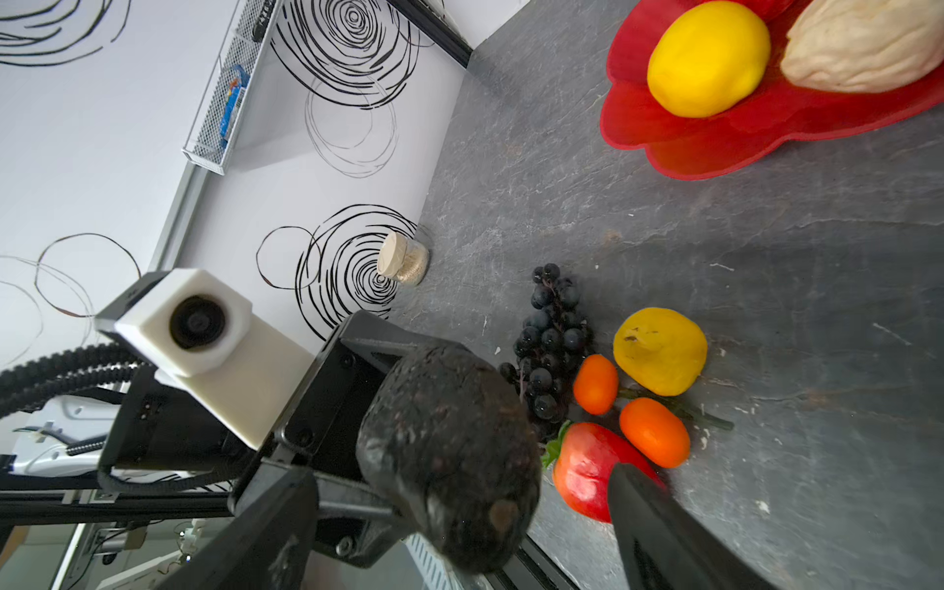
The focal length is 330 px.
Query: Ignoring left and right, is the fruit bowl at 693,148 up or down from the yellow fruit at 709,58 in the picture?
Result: down
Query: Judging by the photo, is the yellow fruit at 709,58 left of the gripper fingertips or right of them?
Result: right
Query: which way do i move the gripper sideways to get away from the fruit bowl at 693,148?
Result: left
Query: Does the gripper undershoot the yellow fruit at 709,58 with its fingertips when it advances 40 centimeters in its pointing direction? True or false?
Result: False
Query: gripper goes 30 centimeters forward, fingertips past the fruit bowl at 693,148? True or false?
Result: True
